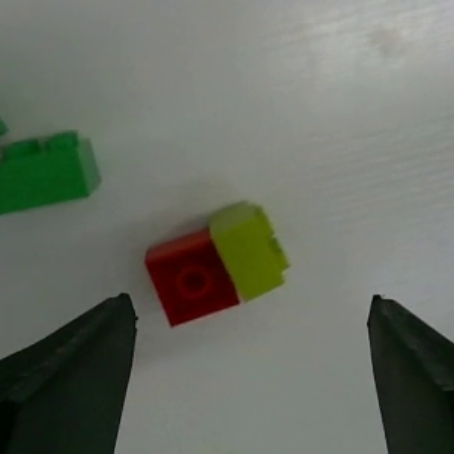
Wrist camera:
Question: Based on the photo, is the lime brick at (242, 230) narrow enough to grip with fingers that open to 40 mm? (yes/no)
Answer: Yes.

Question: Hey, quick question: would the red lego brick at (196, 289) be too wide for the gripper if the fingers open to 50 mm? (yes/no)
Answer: No.

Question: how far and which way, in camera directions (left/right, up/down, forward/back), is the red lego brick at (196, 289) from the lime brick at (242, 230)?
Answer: Left: 20 mm, down: 24 mm, forward: 12 mm.

